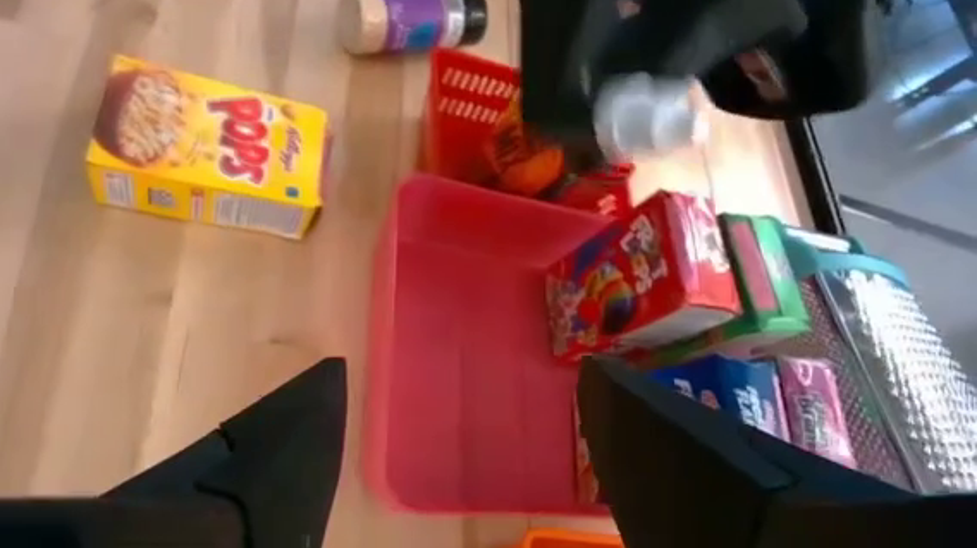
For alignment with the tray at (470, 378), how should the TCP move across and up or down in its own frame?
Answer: 1.9 cm right, 12.6 cm down
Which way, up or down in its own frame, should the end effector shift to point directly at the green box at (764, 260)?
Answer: down
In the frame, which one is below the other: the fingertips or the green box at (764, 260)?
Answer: the fingertips
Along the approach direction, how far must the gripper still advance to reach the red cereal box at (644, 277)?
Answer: 20.5 cm
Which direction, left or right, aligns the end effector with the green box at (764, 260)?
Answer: right
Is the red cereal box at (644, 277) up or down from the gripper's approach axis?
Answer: down
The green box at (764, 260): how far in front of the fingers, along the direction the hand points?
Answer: 20.7 cm
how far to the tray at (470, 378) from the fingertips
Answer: 25.8 cm
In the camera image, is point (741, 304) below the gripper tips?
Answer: no
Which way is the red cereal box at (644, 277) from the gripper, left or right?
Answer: right
